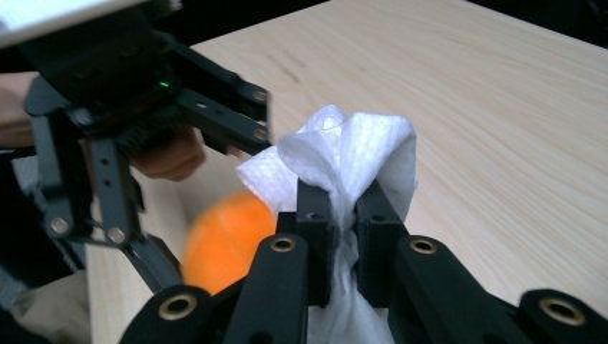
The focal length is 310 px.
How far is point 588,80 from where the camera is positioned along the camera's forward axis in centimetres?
34.1

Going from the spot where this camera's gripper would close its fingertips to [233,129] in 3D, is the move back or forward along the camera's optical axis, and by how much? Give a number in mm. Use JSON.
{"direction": "forward", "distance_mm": 40}

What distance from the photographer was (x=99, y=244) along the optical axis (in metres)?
0.133

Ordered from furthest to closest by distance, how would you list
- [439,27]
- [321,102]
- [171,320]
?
[439,27] → [321,102] → [171,320]

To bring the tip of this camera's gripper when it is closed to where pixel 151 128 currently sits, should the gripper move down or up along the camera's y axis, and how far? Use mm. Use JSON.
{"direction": "up", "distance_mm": 29}

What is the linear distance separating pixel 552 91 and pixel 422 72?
13.7cm

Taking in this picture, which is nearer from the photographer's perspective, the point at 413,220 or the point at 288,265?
the point at 288,265

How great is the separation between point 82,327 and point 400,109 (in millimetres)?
386

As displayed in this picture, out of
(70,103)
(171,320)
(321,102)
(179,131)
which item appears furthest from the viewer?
(321,102)

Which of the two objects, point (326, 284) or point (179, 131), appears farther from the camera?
point (179, 131)

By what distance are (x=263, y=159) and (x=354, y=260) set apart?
4.3 cm

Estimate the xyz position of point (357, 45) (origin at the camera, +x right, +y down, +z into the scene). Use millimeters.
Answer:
(77, -182, 445)

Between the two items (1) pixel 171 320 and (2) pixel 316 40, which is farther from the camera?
(2) pixel 316 40

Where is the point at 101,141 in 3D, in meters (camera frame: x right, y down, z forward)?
(-0.092, -0.014, 0.141)

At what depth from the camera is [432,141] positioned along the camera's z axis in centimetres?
30.3

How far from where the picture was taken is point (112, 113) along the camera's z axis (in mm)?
142

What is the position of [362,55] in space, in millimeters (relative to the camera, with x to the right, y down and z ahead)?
(80, -160, 426)

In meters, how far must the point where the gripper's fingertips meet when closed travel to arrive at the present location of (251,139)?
0.057

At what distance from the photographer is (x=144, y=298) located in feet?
0.737

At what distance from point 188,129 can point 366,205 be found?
146mm

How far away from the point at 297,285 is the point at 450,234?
0.213 metres

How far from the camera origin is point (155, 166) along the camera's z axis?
0.187 metres

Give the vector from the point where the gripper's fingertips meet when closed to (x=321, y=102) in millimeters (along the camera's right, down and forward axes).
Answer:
(12, -87, 249)

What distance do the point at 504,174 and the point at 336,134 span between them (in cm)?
23.6

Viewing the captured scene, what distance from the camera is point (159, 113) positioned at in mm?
154

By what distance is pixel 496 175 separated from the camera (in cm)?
26.7

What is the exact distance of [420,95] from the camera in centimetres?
35.3
